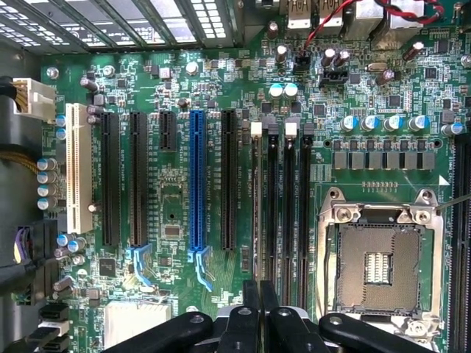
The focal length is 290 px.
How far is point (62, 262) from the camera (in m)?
0.207
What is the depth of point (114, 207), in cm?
19.6
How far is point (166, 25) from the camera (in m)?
0.165
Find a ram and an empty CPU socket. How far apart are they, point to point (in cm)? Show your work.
Ram: pixel (256, 210), depth ~ 18.7 cm
Empty CPU socket: pixel (380, 254), depth ~ 18.3 cm
Gap in the image plane ~ 8.3 cm
Depth gap = 18.7 - 18.3 = 0.4 cm
Distance = sqrt(gap in the image plane**2 + depth gap**2) = sqrt(8.3**2 + 0.4**2) = 8.3 cm
